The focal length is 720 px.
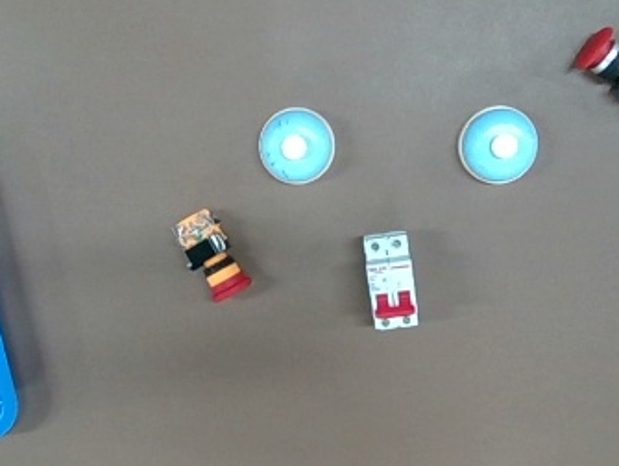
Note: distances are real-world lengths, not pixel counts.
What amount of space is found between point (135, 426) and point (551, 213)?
1.392ft

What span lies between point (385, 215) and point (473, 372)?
16.3 centimetres

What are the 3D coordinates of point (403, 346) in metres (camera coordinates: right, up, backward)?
(0.084, -0.102, -0.637)

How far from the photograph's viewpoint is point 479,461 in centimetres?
64.6

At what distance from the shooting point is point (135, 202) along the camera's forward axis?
637 millimetres

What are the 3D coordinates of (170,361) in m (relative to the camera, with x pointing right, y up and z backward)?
(-0.127, -0.118, -0.656)

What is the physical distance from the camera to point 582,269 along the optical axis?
0.613 m

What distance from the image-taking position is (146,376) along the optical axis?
0.660m

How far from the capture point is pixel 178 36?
2.012ft

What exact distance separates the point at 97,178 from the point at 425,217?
29.1 centimetres

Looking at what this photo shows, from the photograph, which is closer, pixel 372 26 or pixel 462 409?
pixel 372 26

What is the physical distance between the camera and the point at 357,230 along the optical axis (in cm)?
62.5

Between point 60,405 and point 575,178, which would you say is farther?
point 60,405

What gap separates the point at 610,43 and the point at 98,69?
42.2 cm

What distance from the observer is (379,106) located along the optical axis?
608 mm

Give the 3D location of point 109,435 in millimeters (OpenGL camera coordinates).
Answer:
(-189, -192, -672)

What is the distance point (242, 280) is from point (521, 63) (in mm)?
295

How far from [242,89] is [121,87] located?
0.107 m

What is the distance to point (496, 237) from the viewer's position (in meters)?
0.616

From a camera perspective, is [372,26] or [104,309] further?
[104,309]

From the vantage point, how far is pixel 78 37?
0.620 meters
